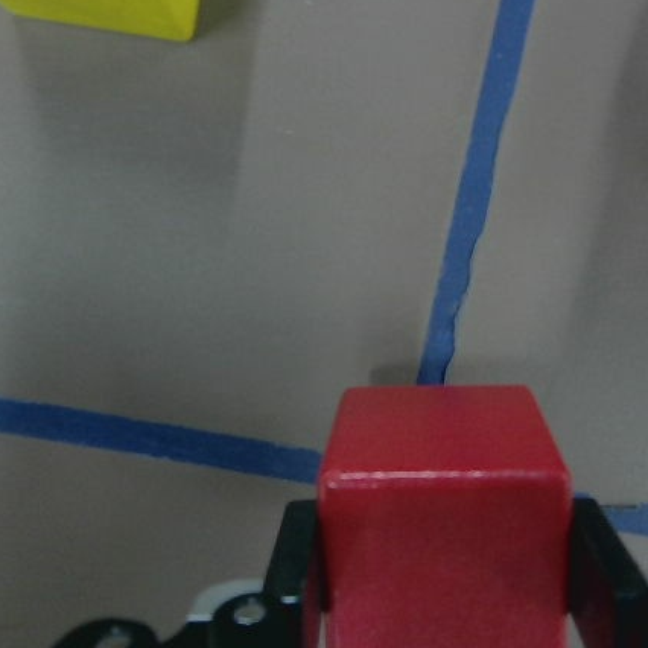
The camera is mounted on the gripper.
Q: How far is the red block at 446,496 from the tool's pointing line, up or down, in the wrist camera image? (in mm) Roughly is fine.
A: 20 mm up
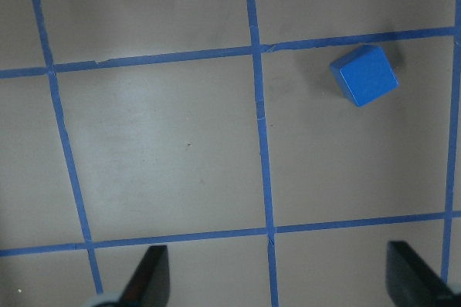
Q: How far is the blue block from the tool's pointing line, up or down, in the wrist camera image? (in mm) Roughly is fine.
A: 82 mm up
